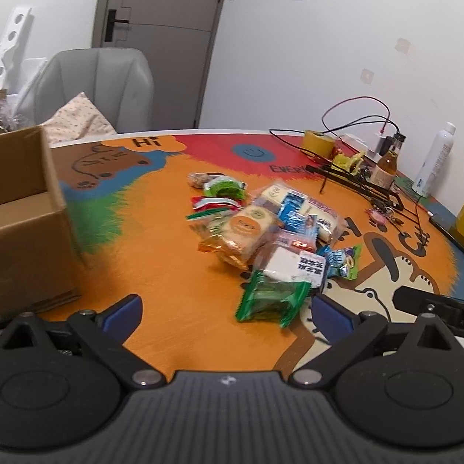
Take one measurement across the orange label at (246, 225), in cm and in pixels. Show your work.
Real size ≈ 3.4 cm
Edges: (229, 221), (261, 229)
Size in pixels = √((261 − 229)² + (229 − 221)²) = 33 px
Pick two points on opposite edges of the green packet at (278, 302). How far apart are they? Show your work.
Real size ≈ 5.4 cm
Edges: (243, 294), (300, 308)
Size in pixels = √((300 − 243)² + (308 − 294)²) = 59 px
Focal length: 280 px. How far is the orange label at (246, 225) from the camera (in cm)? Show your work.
Distance from the camera = focal length × real size ÷ size in pixels = 280 × 3.4 ÷ 33 = 28.8 cm
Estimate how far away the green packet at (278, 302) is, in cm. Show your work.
Distance from the camera = focal length × real size ÷ size in pixels = 280 × 5.4 ÷ 59 = 25.6 cm
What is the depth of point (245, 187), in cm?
40.3
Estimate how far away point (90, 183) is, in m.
0.367
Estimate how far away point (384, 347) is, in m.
0.081
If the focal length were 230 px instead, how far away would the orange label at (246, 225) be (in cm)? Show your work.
Distance from the camera = focal length × real size ÷ size in pixels = 230 × 3.4 ÷ 33 = 23.7 cm
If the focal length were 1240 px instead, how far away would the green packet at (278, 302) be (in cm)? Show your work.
Distance from the camera = focal length × real size ÷ size in pixels = 1240 × 5.4 ÷ 59 = 113.5 cm
